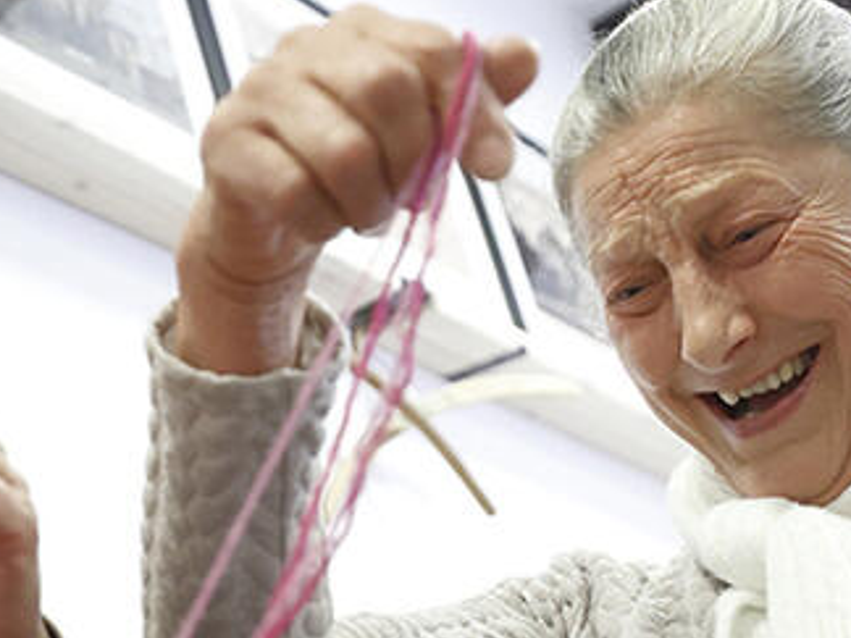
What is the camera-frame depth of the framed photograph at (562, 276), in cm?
251.8
